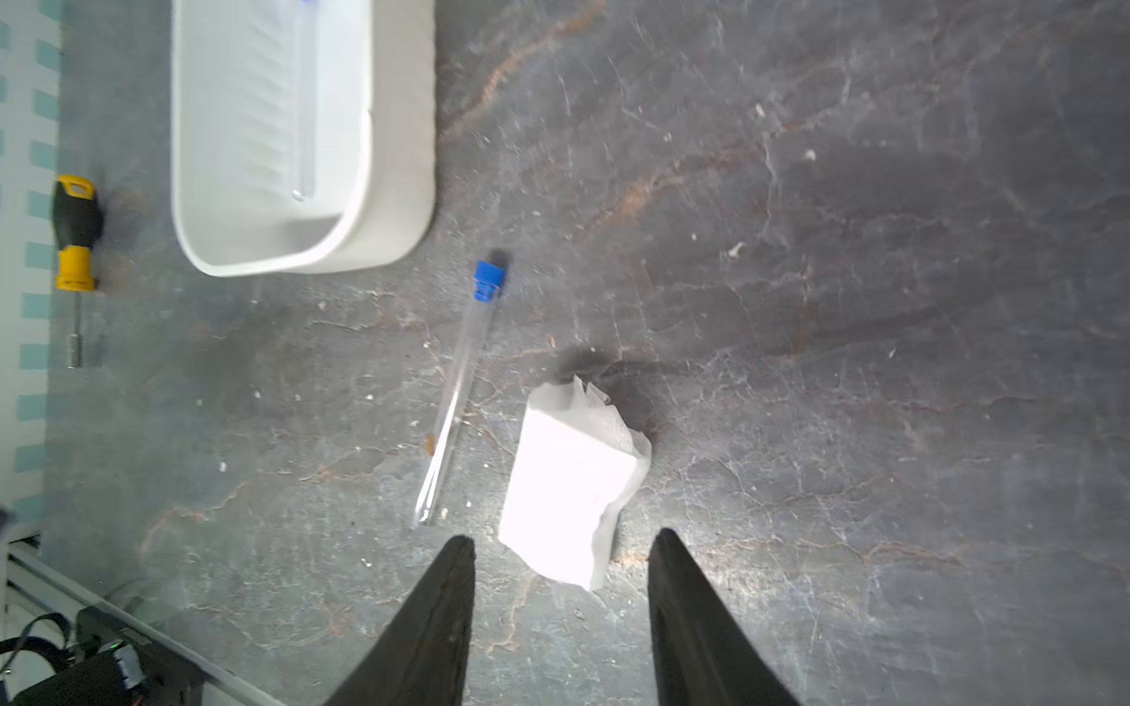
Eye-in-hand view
Prompt: With respect to the wipe located at (x=582, y=459), what is the relative position of the blue cap located at (x=488, y=273) along the camera's left/right, up/down and forward/back axes? Answer in inches.
Response: left 1.9; up 3.3; forward 2.0

Prompt: With the gripper camera view in mind, would the wipe be narrower than 5 inches? Reply YES or NO.
Response: YES.

